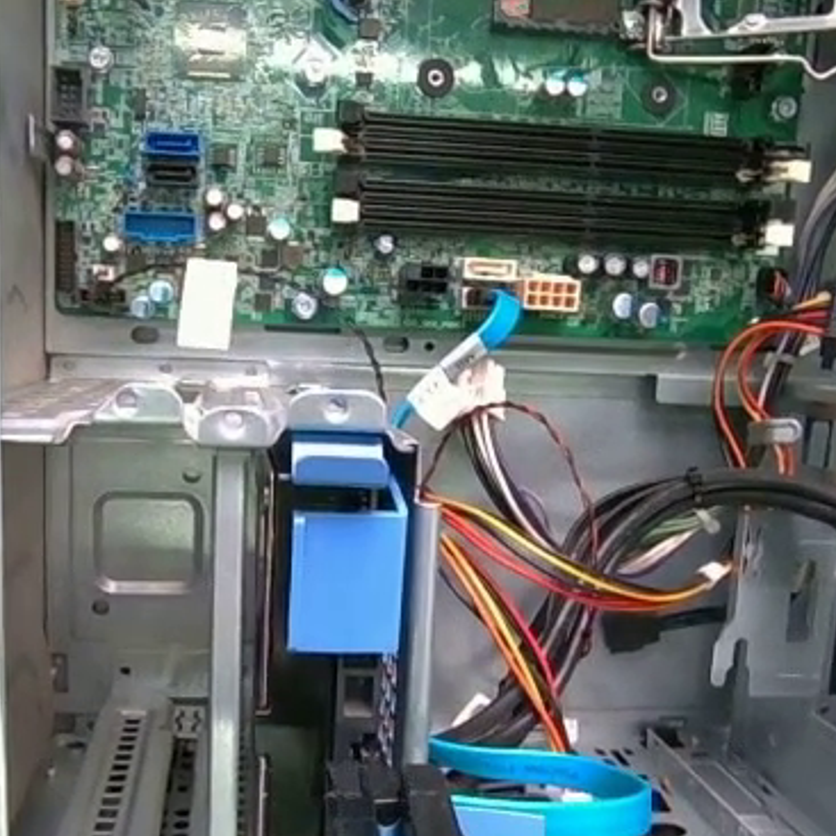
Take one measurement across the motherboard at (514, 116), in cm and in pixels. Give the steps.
Physical span ≈ 24.8 cm
Edge pixels: (52, 103), (796, 125)
Span in the image = √((796 - 52)² + (125 - 103)²) = 744 px
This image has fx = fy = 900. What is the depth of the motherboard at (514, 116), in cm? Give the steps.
Depth = focal length × physical span / span in the image = 900 × 24.8 / 744 = 30.0 cm
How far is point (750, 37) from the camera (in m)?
0.293
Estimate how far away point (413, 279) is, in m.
0.291
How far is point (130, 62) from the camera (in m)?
0.281
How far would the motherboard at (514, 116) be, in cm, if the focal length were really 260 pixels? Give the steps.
Depth = focal length × physical span / span in the image = 260 × 24.8 / 744 = 8.7 cm
